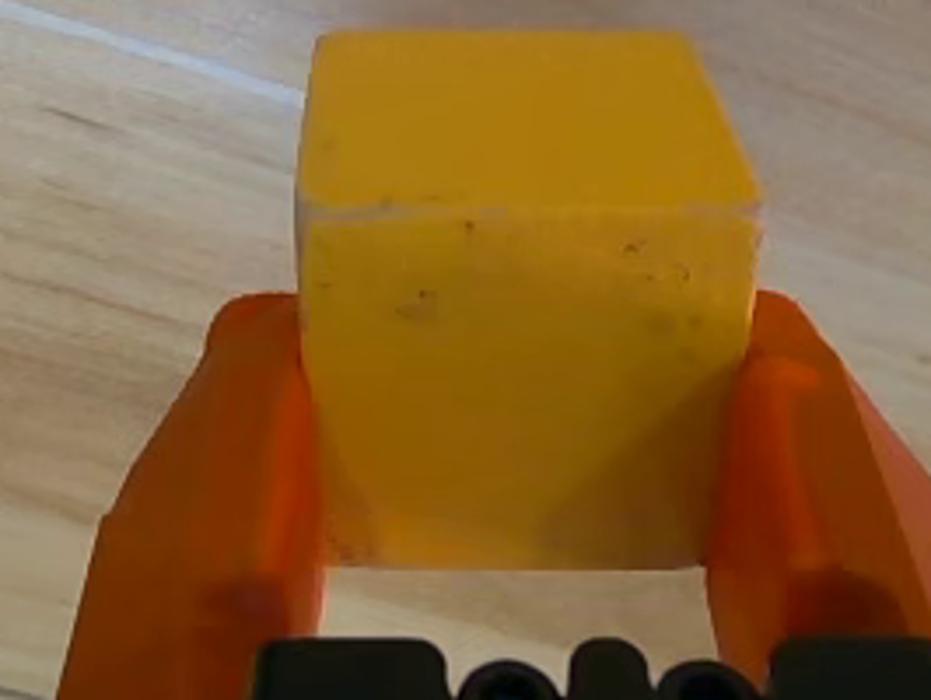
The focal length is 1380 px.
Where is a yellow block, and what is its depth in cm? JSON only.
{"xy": [526, 201], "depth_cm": 12.1}
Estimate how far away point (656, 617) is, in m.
0.252
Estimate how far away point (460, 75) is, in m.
0.139
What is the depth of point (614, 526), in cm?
13.8
